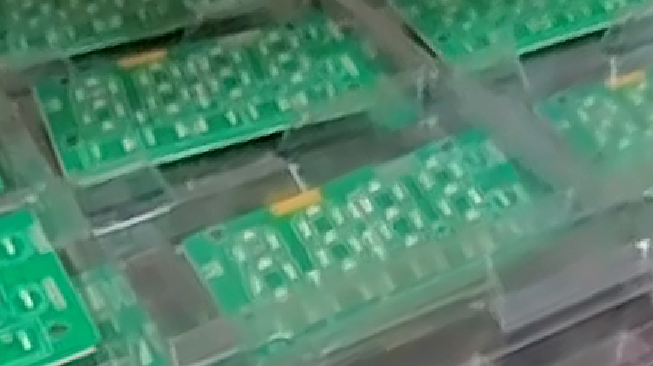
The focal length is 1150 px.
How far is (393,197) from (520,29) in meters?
0.093

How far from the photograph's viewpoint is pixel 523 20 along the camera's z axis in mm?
376

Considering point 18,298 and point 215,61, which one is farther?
point 215,61

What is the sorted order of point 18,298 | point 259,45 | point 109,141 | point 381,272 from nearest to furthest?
point 18,298
point 381,272
point 109,141
point 259,45

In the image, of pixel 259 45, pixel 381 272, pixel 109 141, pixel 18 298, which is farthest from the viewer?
pixel 259 45

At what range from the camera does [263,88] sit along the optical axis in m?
0.340

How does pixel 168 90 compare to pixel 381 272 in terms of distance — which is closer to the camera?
pixel 381 272

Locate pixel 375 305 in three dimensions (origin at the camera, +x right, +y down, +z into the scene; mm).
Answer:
(12, 31, 285)

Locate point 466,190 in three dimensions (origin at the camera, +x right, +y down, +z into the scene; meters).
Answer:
(0.039, 0.002, 0.316)

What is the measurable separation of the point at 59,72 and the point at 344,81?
0.282 feet

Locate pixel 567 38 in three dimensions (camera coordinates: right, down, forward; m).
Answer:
(0.077, -0.047, 0.367)

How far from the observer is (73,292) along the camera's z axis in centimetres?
26.5

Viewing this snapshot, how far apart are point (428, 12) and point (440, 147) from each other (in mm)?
70

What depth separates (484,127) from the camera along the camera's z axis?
33.4cm

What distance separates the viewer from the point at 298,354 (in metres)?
0.273

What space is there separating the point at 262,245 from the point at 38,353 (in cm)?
6.9

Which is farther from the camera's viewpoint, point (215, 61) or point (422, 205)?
point (215, 61)

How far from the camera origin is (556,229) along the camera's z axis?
306 millimetres

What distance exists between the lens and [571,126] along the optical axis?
1.131 ft

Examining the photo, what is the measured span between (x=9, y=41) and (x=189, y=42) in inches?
2.37

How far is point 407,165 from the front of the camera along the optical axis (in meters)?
0.322

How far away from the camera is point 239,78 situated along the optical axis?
345mm
